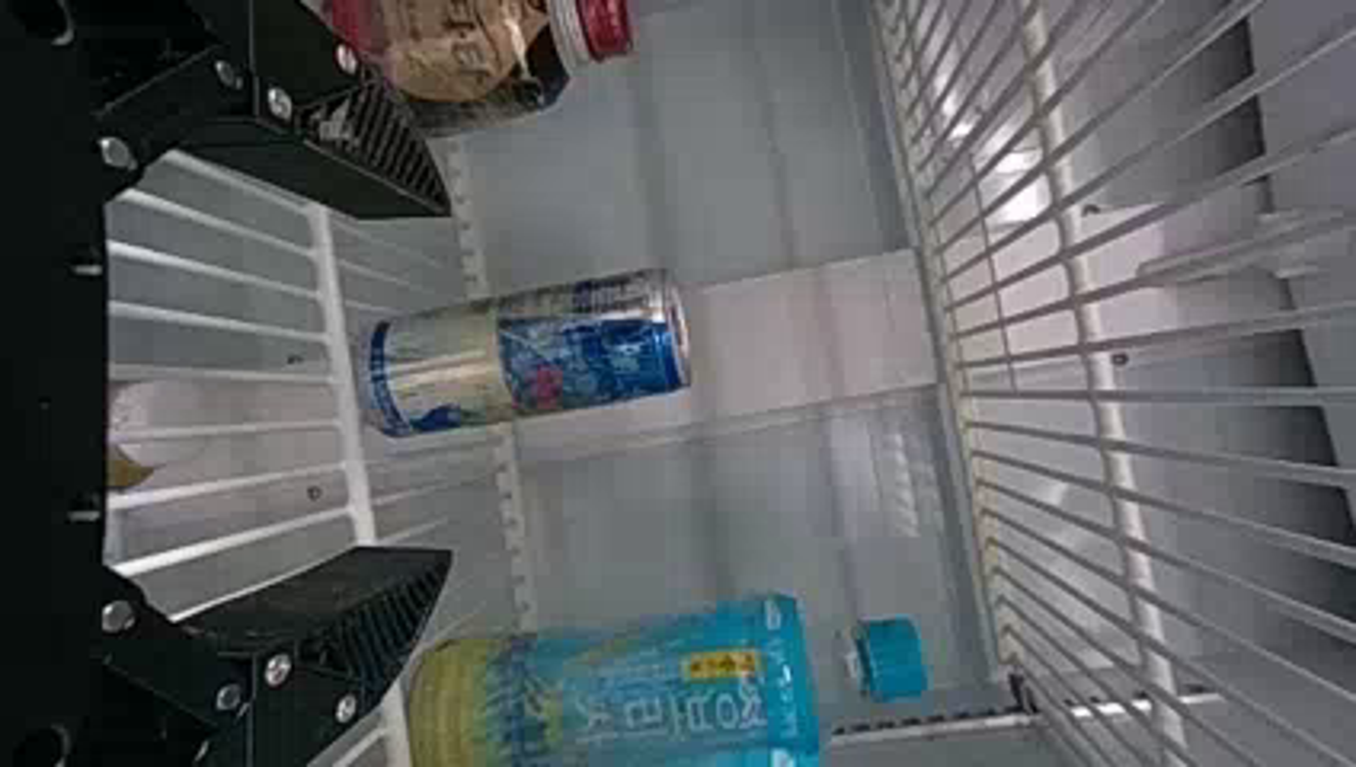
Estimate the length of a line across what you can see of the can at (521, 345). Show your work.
Physical size ≈ 5.1 cm
Edges: (513, 290), (533, 413)
Size in pixels = √((533 - 513)² + (413 - 290)²) = 125 px
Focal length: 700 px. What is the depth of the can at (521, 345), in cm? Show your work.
Distance = focal length × physical size / size in pixels = 700 × 5.1 / 125 = 28.6 cm
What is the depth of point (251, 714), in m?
0.10
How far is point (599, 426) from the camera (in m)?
0.44
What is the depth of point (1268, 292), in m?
0.39
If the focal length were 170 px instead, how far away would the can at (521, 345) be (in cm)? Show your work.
Distance = focal length × physical size / size in pixels = 170 × 5.1 / 125 = 6.9 cm
